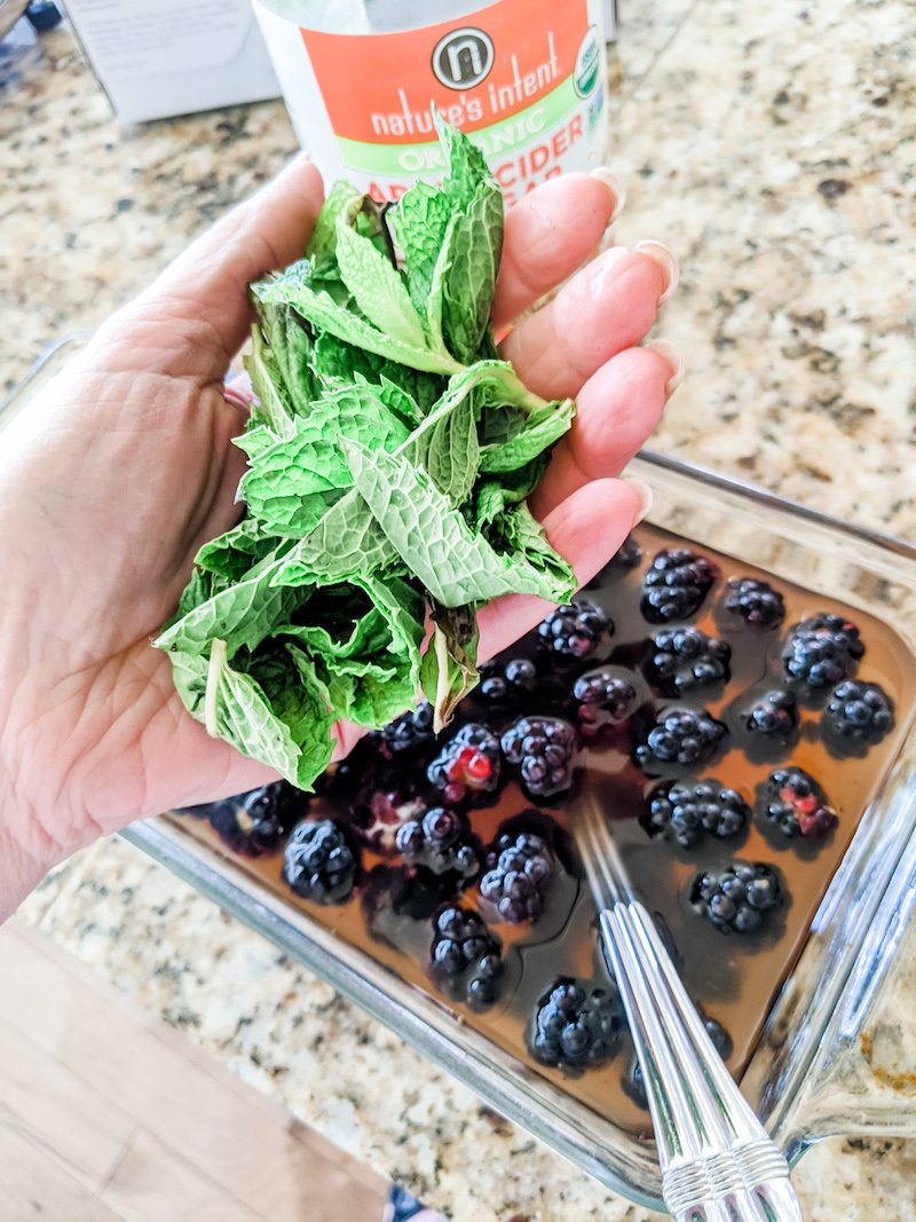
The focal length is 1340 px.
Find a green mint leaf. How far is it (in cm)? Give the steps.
Pixel: (378, 289)
Endpoints: (337, 221), (419, 348)
Span in the image = √((419 - 337)² + (348 - 221)²) = 151 px
True span ≈ 2.9 cm
Depth = focal length · true span / span in the image = 1340 · 2.9 / 151 = 25.7 cm
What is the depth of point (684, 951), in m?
0.268
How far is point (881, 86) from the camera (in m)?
0.378
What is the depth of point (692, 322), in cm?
35.1
